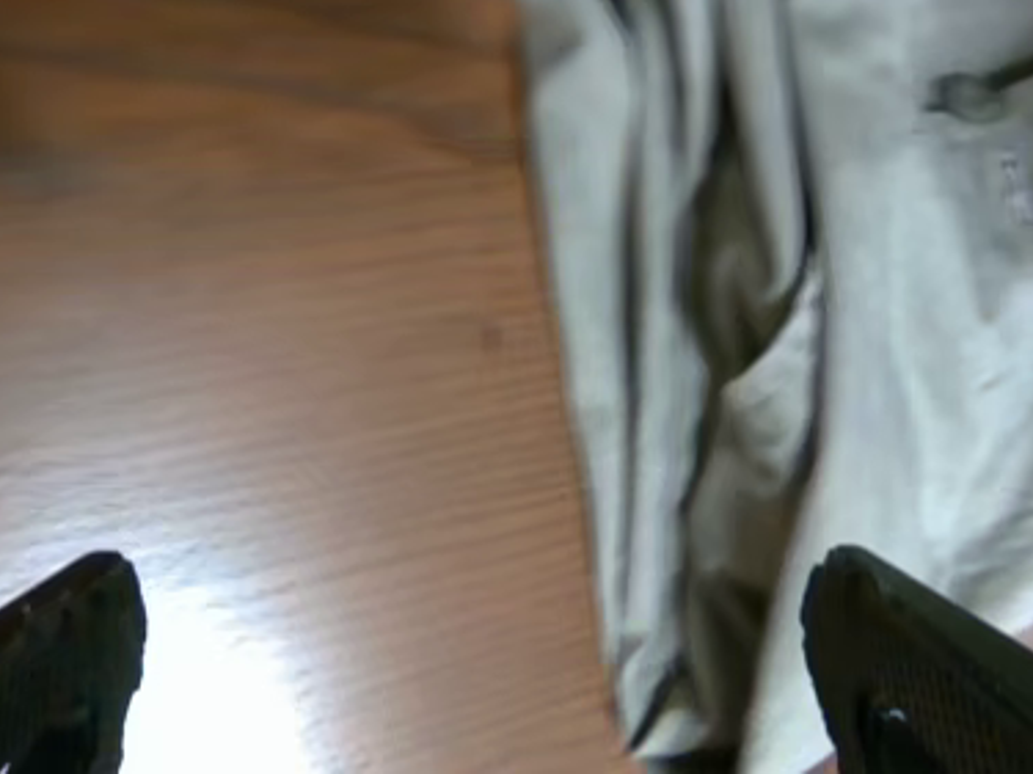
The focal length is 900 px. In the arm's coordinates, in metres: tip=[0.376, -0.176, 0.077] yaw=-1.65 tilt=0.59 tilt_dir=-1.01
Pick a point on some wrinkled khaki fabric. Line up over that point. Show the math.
Wrinkled khaki fabric: pixel (940, 320)
Where the gripper would land: (257, 403)
Error right in the picture: about 0.191 m
Error up in the picture: about 0.005 m
Picture right, in the arm's axes = (cos(yaw), sin(yaw)) = (cos(-1.65), sin(-1.65)) = (-0.079, -0.997)
Picture up, in the arm's axes = (-sin(yaw), cos(yaw)) = (0.997, -0.079)
Move = error right * picture right + error up * picture up = 0.191 * (-0.079, -0.997) + 0.005 * (0.997, -0.079) = (-0.010, -0.191) m
Target = tip + move = (0.376, -0.176) + (-0.010, -0.191) = (0.366, -0.367) m
Length of the move = sqrt((-0.010)^2 + (-0.191)^2) = 0.191 m
Lined up already (within 0.02 m)? 0.191 >= 0.02, so no
